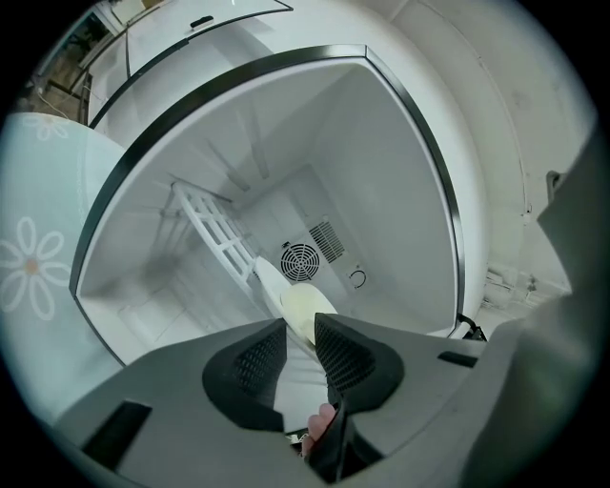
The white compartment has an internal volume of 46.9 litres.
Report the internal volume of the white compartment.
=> The white compartment has an internal volume of 46.9 litres.
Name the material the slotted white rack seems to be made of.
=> White plastic
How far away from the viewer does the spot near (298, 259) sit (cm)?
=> 28.3 centimetres
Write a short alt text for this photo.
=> A gripper with dark ridged jaws reaches into an open white compartment with a slotted rack and a round vent.
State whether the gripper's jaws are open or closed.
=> Nearly closed
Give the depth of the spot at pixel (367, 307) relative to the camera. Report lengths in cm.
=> 29.3 centimetres
